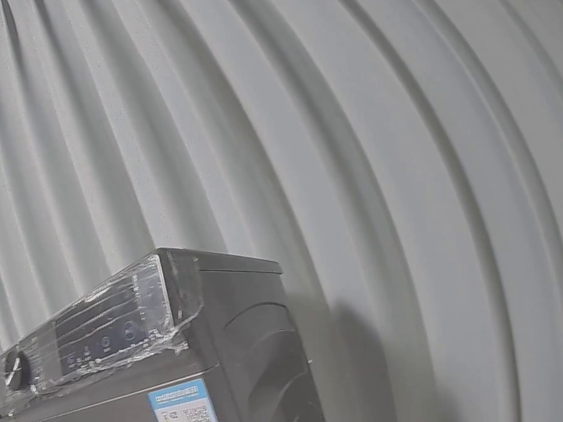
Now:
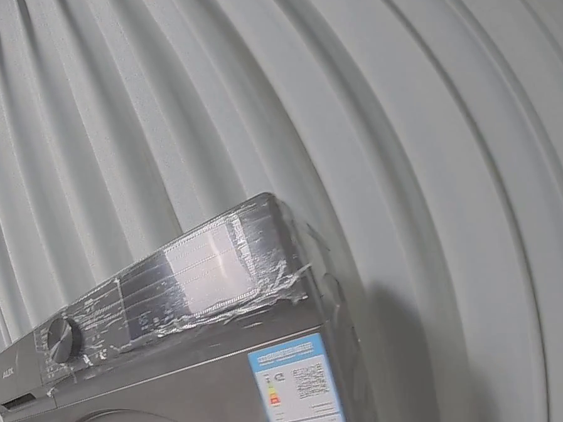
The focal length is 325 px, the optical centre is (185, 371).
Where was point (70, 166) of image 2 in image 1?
[53, 186]
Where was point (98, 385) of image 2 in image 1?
[45, 410]
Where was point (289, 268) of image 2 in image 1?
[173, 321]
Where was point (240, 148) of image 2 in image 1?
[206, 170]
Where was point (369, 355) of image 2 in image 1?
[331, 373]
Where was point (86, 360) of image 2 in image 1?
[33, 389]
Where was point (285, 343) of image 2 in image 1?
[177, 385]
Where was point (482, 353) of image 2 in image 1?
[449, 371]
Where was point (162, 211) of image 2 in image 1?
[137, 232]
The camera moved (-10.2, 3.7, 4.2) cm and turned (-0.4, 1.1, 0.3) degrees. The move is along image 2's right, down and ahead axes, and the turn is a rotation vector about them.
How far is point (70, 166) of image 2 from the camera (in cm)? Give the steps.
Same point in image 1: (53, 186)
Lens distortion: too large to triangulate
Depth by eye ≈ 97.4 cm
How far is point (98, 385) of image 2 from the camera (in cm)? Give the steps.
Same point in image 1: (45, 410)
Lens distortion: too large to triangulate
Depth by eye ≈ 40.6 cm
